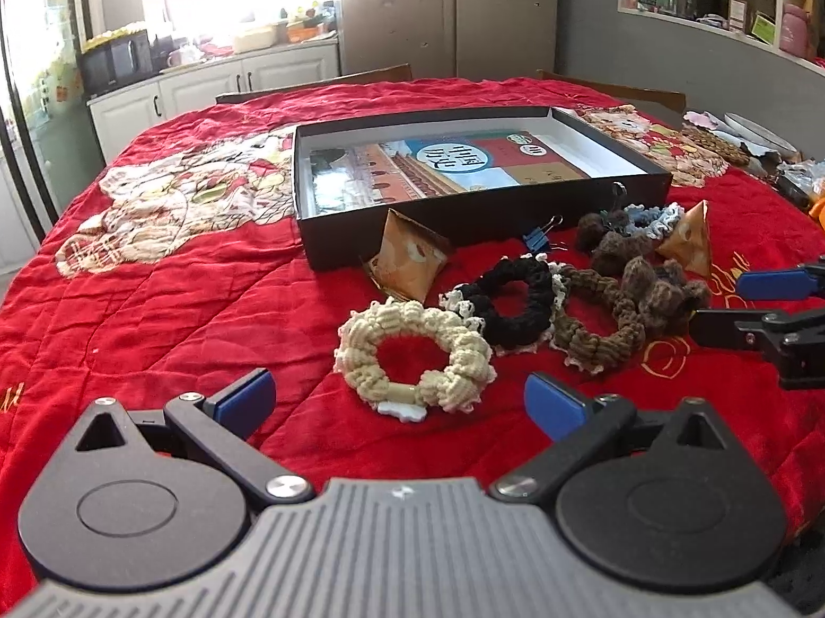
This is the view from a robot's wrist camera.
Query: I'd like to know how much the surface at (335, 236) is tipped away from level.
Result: 87 deg.
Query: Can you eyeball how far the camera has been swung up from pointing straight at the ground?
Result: 46 deg.
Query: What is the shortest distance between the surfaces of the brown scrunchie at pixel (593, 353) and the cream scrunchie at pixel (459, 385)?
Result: 4 cm.
